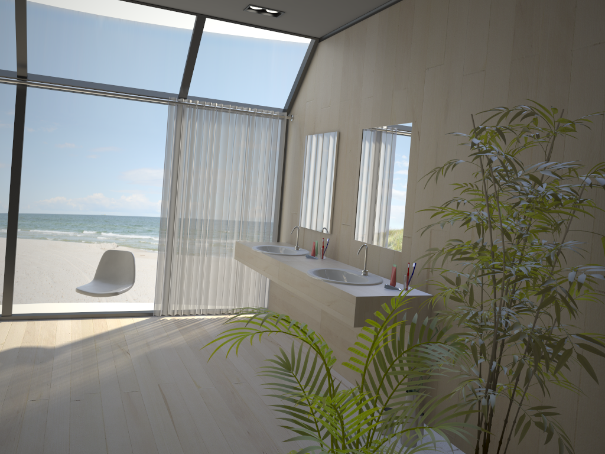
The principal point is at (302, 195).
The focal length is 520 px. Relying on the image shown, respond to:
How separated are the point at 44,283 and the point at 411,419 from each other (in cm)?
1347

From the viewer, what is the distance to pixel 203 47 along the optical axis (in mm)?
14984

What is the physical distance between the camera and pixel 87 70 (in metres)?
14.1

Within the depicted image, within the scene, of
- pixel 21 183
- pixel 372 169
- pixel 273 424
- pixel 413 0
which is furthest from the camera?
pixel 21 183

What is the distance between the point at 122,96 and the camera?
4.73m

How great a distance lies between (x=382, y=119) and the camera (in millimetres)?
3805

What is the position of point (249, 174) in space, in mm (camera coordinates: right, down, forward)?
(-531, -216, 5254)

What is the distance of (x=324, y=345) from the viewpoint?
1.60 meters

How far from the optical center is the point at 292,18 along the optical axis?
4.35 meters

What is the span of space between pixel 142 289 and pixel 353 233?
1207cm

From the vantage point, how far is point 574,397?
7.37 feet

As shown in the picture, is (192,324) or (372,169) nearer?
(372,169)

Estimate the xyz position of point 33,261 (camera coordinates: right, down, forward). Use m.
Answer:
(-7.10, 1.74, 13.83)

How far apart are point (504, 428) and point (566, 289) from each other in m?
0.71

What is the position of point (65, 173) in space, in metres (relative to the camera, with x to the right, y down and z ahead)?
(-6.36, -0.59, 14.05)

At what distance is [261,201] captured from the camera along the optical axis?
5.30 meters

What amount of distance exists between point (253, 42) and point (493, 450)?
1403 centimetres

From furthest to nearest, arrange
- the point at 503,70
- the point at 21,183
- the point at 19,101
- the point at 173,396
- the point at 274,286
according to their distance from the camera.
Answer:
1. the point at 21,183
2. the point at 274,286
3. the point at 19,101
4. the point at 173,396
5. the point at 503,70

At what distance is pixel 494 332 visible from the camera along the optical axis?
1938 millimetres

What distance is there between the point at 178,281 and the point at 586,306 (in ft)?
12.3

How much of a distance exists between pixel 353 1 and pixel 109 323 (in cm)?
344

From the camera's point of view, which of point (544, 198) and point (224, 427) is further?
point (224, 427)

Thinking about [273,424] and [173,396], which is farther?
[173,396]
